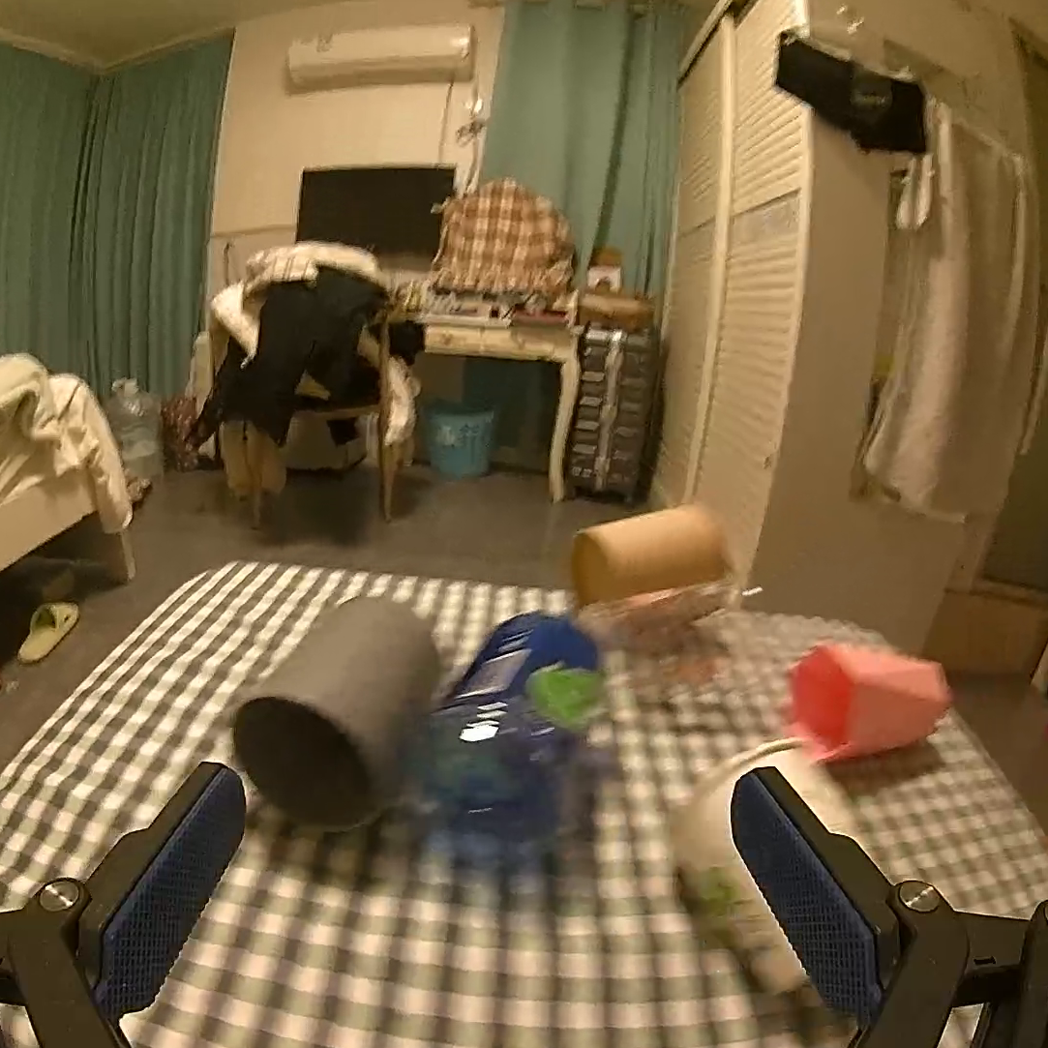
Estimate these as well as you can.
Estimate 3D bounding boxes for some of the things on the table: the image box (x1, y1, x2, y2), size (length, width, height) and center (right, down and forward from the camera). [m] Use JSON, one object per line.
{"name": "blue plastic bottle", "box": [422, 613, 598, 869], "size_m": [0.093, 0.057, 0.067], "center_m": [-0.004, 0.092, 0.240]}

